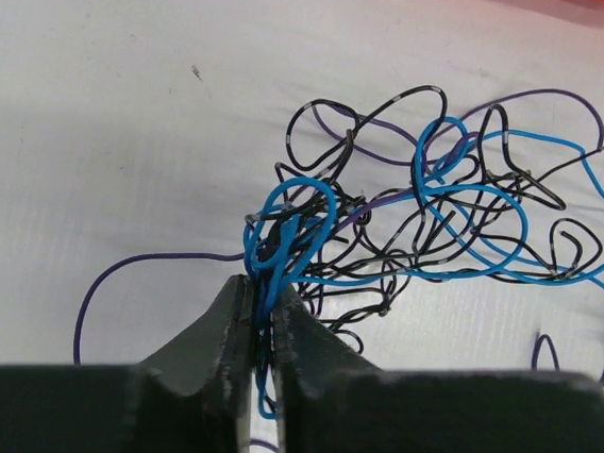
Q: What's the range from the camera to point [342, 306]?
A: That's 21.3 centimeters.
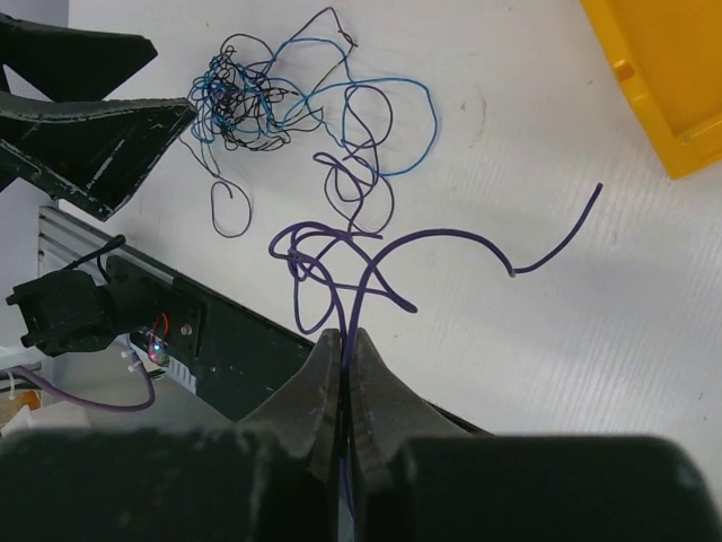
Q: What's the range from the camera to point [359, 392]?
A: That's 9.2 centimeters.
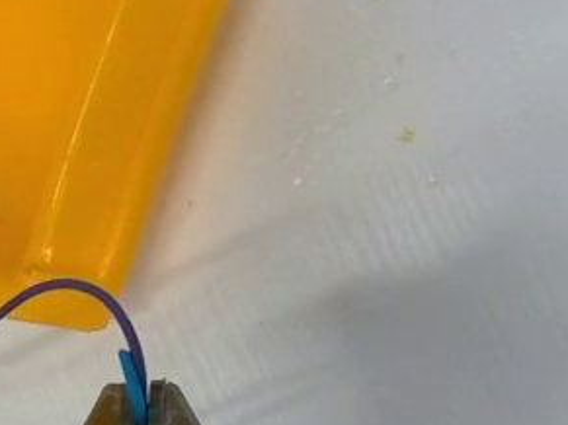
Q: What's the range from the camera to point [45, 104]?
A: That's 26.4 centimeters.
